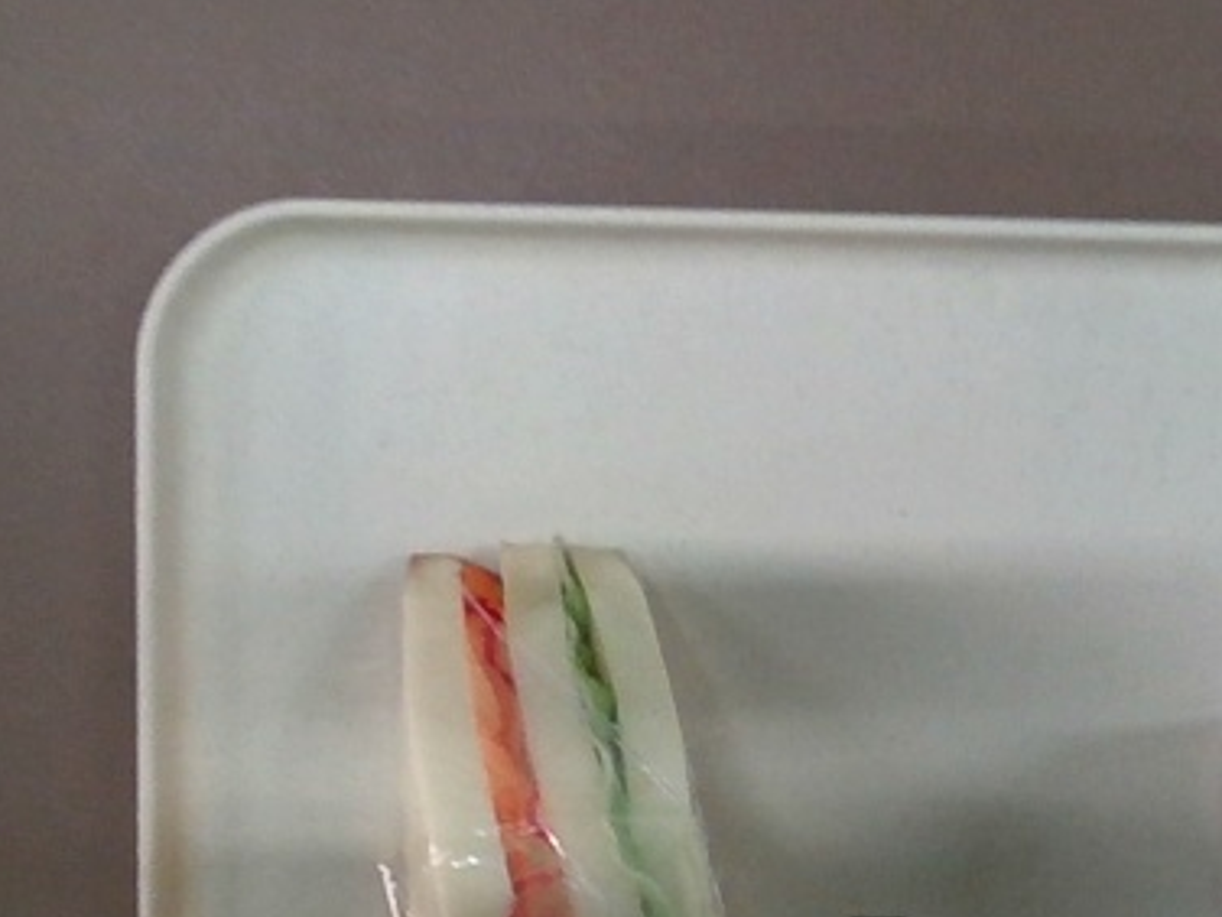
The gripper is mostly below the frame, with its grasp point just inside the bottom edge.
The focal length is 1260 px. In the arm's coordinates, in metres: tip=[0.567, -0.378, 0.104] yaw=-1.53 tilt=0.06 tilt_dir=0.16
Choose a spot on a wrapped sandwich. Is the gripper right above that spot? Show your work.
Wrapped sandwich: pixel (570, 915)
Spot straight below the gripper: (482, 811)
Gap right in the image ≈ 0.013 m
Gap up in the image ≈ -0.012 m
Image right, in the arm's axes = (cos(yaw), sin(yaw)) = (cos(-1.53), sin(-1.53)) = (0.041, -0.999)
Image up, in the arm's axes = (-sin(yaw), cos(yaw)) = (0.999, 0.041)
Move = gap right × image right + gap up × image up = 0.013 × (0.041, -0.999) + (-0.012) × (0.999, 0.041) = (-0.011, -0.013) m
Goal = tip + move = (0.567, -0.378) + (-0.011, -0.013) = (0.556, -0.391) m
Length of the move = √((-0.011)² + (-0.013)²) = 0.017 m
Lined up (within 0.02 m)? 0.017 < 0.02, so yes
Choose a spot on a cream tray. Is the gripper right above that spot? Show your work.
Cream tray: pixel (973, 434)
Spot straight below the gripper: (482, 811)
Gap right in the image ≈ 0.097 m
Gap up in the image ≈ 0.050 m
Image right, in the arm's axes = (cos(yaw), sin(yaw)) = (cos(-1.53), sin(-1.53)) = (0.041, -0.999)
Image up, in the arm's axes = (-sin(yaw), cos(yaw)) = (0.999, 0.041)
Move = gap right × image right + gap up × image up = 0.097 × (0.041, -0.999) + 0.050 × (0.999, 0.041) = (0.054, -0.095) m
Goal = tip + move = (0.567, -0.378) + (0.054, -0.095) = (0.621, -0.473) m
Length of the move = √(0.054² + (-0.095)²) = 0.109 m
Lined up (within 0.02 m)? 0.109 ≥ 0.02, so no
